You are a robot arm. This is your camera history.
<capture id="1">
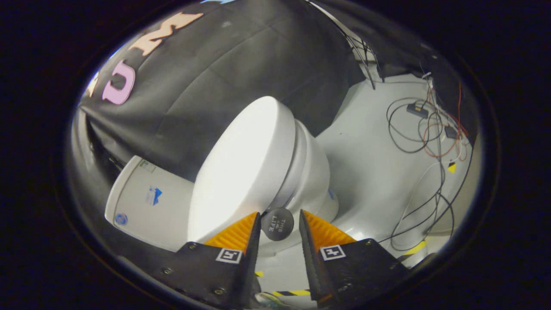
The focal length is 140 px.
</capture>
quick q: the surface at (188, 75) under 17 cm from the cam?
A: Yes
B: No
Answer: B
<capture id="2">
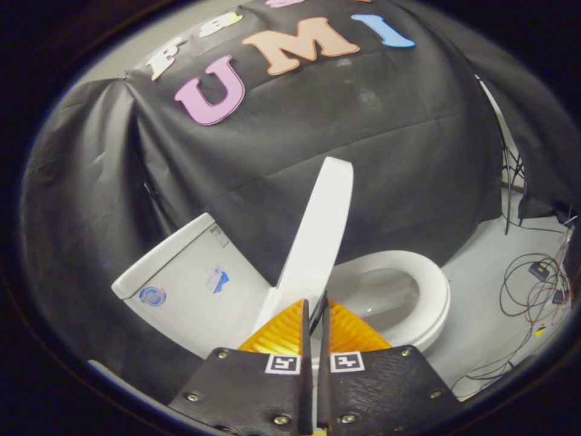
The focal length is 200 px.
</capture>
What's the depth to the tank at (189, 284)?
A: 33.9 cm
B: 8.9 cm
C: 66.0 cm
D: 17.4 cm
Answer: A
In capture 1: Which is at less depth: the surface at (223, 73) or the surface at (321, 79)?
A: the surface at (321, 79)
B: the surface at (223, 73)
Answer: B
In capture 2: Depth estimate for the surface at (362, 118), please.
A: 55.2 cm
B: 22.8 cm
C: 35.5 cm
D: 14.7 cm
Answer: A
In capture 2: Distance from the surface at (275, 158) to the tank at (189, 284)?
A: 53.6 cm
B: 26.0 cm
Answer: A
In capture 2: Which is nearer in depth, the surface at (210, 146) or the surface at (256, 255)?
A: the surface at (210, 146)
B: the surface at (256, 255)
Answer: A
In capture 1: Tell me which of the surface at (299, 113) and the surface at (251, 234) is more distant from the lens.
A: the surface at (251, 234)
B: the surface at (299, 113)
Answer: B
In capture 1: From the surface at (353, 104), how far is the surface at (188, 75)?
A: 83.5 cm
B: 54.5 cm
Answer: A
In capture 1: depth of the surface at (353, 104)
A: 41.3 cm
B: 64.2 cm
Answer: B
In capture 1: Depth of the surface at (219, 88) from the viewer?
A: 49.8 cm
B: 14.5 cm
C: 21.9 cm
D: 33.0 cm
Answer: A
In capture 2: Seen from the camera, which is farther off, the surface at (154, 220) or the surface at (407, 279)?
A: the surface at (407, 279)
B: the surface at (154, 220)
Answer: B
